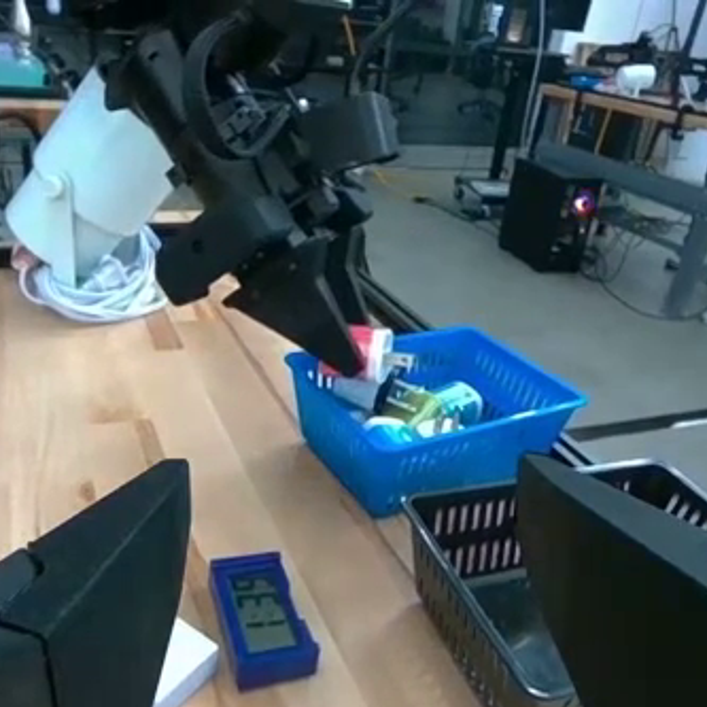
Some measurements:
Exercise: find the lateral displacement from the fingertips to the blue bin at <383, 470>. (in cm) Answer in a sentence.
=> Laterally, the blue bin at <383, 470> lies away from the gripper tips by 3.1 cm right.
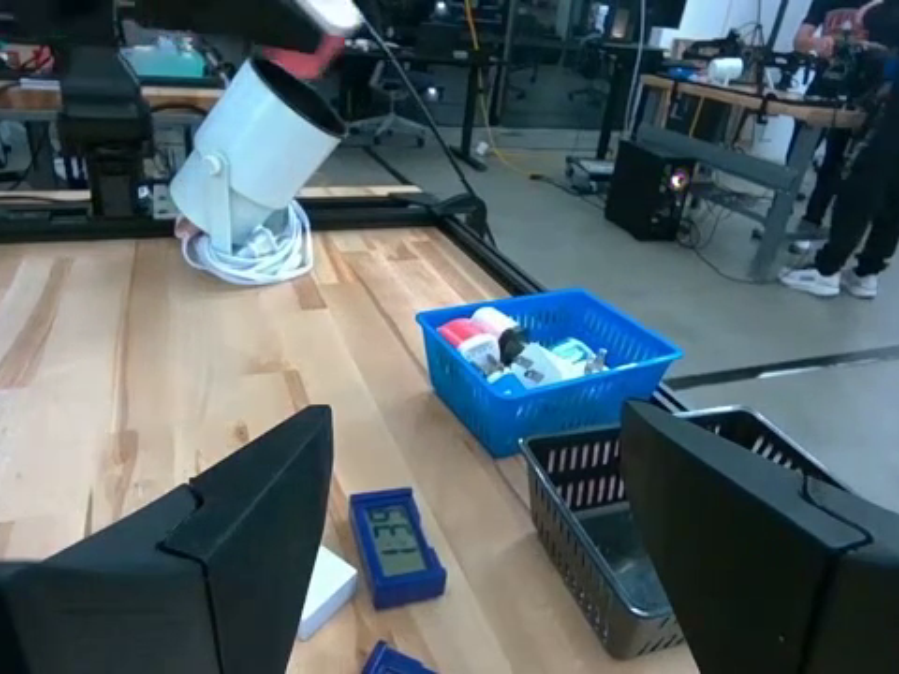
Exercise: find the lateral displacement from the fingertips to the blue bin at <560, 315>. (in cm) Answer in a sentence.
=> Laterally, the blue bin at <560, 315> lies away from the gripper tips by 9.1 cm right.
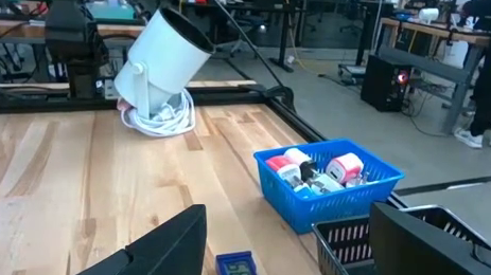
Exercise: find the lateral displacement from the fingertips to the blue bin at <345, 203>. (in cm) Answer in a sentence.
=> Laterally, the blue bin at <345, 203> lies away from the gripper tips by 8.0 cm right.
